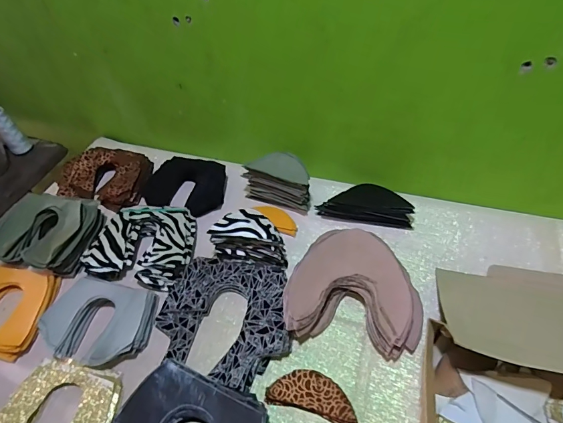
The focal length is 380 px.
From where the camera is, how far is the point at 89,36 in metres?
0.683

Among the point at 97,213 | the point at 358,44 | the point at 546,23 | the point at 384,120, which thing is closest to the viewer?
the point at 546,23

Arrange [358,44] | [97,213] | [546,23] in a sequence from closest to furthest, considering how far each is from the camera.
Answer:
1. [546,23]
2. [358,44]
3. [97,213]

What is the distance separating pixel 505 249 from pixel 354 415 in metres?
0.362

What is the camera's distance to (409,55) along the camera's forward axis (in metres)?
0.534

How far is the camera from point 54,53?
2.416ft

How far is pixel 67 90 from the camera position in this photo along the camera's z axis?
0.803 m

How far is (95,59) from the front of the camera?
28.26 inches

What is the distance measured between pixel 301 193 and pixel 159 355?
338mm

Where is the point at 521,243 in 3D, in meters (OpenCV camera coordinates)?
(0.391, 0.052, 0.613)

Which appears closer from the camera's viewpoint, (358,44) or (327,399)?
(327,399)

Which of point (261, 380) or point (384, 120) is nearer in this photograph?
point (261, 380)

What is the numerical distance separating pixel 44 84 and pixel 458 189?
0.866m

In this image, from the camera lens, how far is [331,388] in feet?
1.592

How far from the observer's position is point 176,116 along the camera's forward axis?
765mm

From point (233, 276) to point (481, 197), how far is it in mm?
450

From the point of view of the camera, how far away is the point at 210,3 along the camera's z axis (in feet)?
1.859

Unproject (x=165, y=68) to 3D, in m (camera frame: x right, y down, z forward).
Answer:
(-0.207, -0.255, 0.673)

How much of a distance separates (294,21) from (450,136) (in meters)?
0.299

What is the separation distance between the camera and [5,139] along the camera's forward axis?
82.5cm

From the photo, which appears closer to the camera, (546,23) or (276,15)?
(546,23)

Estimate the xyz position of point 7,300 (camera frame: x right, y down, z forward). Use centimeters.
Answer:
(-45.5, 14.8, 62.4)

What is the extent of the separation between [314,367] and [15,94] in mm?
884
